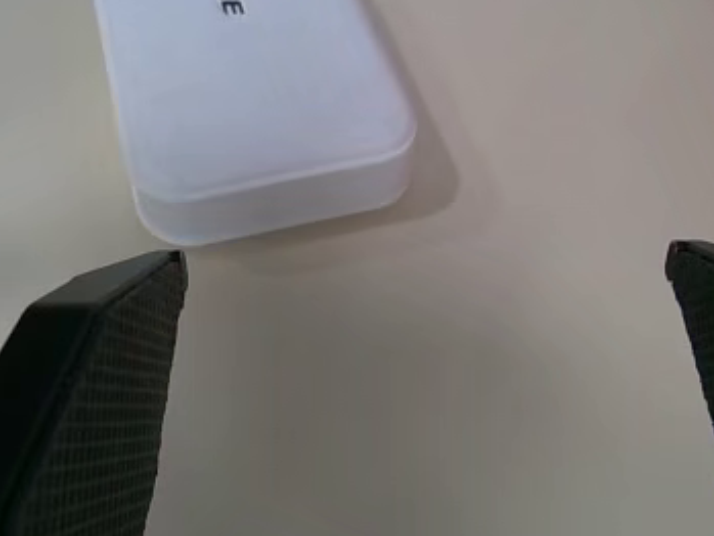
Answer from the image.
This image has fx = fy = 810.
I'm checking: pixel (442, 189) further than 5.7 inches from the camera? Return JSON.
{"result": true}
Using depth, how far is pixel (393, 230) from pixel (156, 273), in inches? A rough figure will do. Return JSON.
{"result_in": 5}
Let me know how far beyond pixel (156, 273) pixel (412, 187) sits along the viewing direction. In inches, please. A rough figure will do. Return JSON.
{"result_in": 5}
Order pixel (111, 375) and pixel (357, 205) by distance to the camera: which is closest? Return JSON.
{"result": "pixel (111, 375)"}
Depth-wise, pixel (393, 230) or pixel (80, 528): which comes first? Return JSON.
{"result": "pixel (80, 528)"}
